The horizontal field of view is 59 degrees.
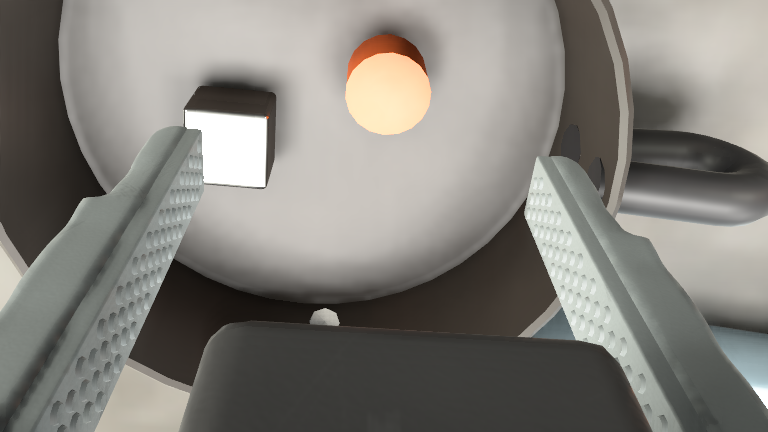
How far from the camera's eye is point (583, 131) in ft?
0.781

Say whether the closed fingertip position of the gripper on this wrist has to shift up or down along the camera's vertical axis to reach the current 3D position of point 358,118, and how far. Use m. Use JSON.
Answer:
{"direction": "up", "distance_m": 0.024}

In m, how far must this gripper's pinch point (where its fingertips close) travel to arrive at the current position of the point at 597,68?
0.089

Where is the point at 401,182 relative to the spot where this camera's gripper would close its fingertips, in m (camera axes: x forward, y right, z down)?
(0.112, 0.011, -0.003)

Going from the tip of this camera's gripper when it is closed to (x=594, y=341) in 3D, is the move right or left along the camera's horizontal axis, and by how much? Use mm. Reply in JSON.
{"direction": "right", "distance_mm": 41}

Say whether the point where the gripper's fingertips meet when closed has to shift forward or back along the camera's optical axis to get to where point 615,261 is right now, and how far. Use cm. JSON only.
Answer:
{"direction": "back", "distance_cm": 4.4}

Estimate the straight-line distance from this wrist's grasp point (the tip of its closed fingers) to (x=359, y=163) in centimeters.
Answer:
10.8

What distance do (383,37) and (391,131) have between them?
0.035 meters

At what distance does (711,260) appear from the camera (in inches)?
12.15

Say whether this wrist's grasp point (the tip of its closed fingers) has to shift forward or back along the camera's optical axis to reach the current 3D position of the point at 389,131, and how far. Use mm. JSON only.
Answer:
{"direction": "forward", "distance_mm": 74}

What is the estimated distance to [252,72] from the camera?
256 millimetres

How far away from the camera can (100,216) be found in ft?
0.398

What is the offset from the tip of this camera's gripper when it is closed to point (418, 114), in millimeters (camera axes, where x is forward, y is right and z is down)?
(71, 16, -25)

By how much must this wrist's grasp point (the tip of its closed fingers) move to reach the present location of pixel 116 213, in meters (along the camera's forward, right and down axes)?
(-0.046, -0.044, 0.010)

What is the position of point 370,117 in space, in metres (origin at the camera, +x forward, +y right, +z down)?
(0.237, -0.005, -0.034)

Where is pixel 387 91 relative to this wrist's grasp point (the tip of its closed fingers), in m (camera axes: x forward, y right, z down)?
(0.064, 0.005, -0.032)

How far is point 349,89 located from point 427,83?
0.089 ft

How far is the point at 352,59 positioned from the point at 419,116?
33 millimetres

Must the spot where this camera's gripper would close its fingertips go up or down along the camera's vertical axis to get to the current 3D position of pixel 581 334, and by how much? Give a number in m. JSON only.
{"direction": "down", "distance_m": 0.033}

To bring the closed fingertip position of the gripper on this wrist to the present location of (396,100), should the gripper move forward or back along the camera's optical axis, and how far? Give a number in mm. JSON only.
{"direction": "forward", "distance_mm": 65}
